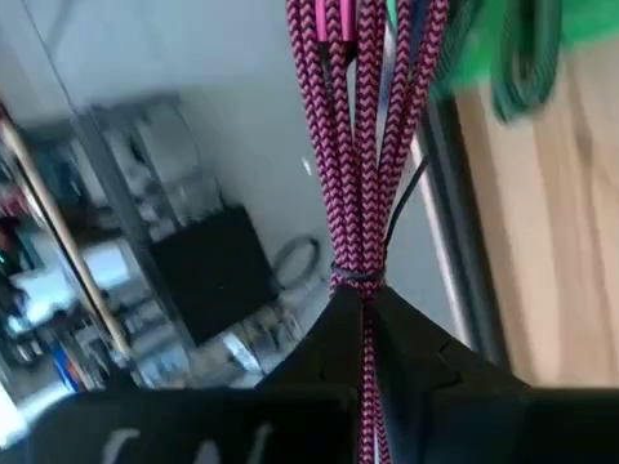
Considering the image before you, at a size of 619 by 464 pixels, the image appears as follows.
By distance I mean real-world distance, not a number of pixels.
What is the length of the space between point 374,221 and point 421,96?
3.2cm

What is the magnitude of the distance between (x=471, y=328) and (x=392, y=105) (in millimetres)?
228

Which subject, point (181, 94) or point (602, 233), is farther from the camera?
point (181, 94)

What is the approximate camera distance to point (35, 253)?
8.418 feet

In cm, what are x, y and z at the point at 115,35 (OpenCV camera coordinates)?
(-121.7, -123.7, 268.2)

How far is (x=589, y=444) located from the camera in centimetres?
3.5

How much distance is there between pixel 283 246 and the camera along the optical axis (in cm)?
221.3

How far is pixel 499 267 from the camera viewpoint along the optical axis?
0.26 metres

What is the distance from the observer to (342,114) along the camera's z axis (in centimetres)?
9.7

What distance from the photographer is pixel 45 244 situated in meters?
2.51

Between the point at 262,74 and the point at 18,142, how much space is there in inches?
45.91

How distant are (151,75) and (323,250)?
5.068ft

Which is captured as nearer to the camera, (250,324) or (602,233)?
(602,233)

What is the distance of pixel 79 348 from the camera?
2908 mm

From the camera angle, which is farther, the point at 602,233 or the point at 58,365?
the point at 58,365

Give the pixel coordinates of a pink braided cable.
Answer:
[352,154]

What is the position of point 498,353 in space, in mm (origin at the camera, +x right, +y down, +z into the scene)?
(131, 85, 281)

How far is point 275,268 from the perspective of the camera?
92.96 inches
